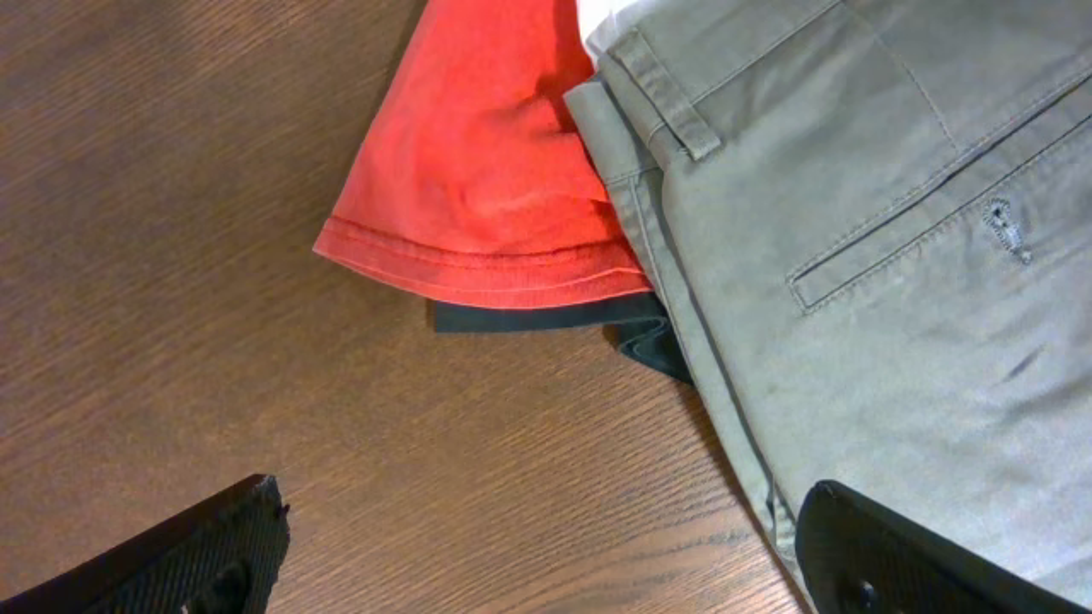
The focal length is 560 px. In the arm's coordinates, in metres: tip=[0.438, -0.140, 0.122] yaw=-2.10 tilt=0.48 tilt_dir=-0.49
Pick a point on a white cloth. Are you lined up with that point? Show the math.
White cloth: pixel (598, 33)
Where the gripper would land: (548, 406)
Error right in the image ~ 0.017 m
Error up in the image ~ 0.139 m
Image right, in the arm's axes = (cos(yaw), sin(yaw)) = (cos(-2.10), sin(-2.10)) = (-0.505, -0.863)
Image up, in the arm's axes = (-sin(yaw), cos(yaw)) = (0.863, -0.505)
Move = error right * image right + error up * image up = 0.017 * (-0.505, -0.863) + 0.139 * (0.863, -0.505) = (0.111, -0.085) m
Target = tip + move = (0.438, -0.140) + (0.111, -0.085) = (0.549, -0.225) m
Distance to move = sqrt(0.111**2 + (-0.085)**2) = 0.140 m
Lined up (within 0.02 m)? 0.140 >= 0.02, so no
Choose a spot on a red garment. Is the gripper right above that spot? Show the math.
Red garment: pixel (471, 220)
Where the gripper would land: (548, 406)
Error right in the image ~ -0.031 m
Error up in the image ~ 0.072 m
Image right, in the arm's axes = (cos(yaw), sin(yaw)) = (cos(-2.10), sin(-2.10)) = (-0.505, -0.863)
Image up, in the arm's axes = (-sin(yaw), cos(yaw)) = (0.863, -0.505)
Move = error right * image right + error up * image up = -0.031 * (-0.505, -0.863) + 0.072 * (0.863, -0.505) = (0.078, -0.010) m
Target = tip + move = (0.438, -0.140) + (0.078, -0.010) = (0.516, -0.150) m
Distance to move = sqrt(0.078**2 + (-0.010)**2) = 0.079 m
Lined up (within 0.02 m)? 0.079 >= 0.02, so no
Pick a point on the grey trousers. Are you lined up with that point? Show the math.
Grey trousers: pixel (840, 144)
Where the gripper would land: (548, 406)
Error right in the image ~ 0.098 m
Error up in the image ~ 0.093 m
Image right, in the arm's axes = (cos(yaw), sin(yaw)) = (cos(-2.10), sin(-2.10)) = (-0.505, -0.863)
Image up, in the arm's axes = (-sin(yaw), cos(yaw)) = (0.863, -0.505)
Move = error right * image right + error up * image up = 0.098 * (-0.505, -0.863) + 0.093 * (0.863, -0.505) = (0.031, -0.132) m
Target = tip + move = (0.438, -0.140) + (0.031, -0.132) = (0.469, -0.272) m
Distance to move = sqrt(0.031**2 + (-0.132)**2) = 0.136 m
Lined up (within 0.02 m)? 0.136 >= 0.02, so no
